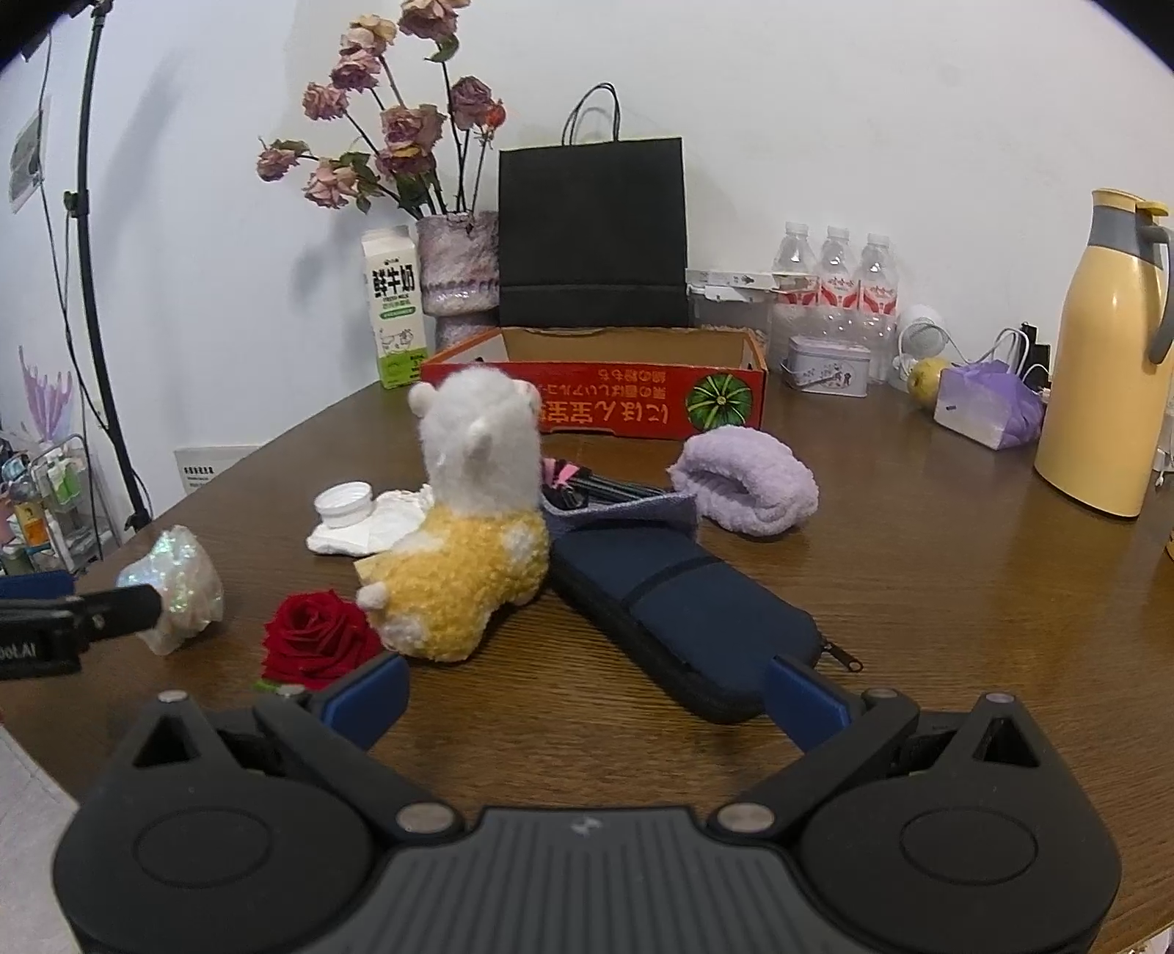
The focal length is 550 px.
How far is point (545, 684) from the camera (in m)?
0.230
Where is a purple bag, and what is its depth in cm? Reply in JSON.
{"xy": [984, 402], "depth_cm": 47.6}
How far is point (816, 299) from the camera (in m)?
0.663
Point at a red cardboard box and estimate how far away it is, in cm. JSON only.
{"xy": [625, 382], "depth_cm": 46.7}
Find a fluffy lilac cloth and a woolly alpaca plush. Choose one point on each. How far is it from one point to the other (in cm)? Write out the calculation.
Fluffy lilac cloth: at (748, 481), depth ≈ 31.3 cm
Woolly alpaca plush: at (478, 551), depth ≈ 23.4 cm
Offset across the image ≈ 14.7 cm
Depth offset = 31.3 - 23.4 = 7.9 cm
Total distance = sqrt(offset across the image^2 + depth offset^2) = sqrt(14.7^2 + 7.9^2) = 16.7 cm
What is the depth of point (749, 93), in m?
0.572
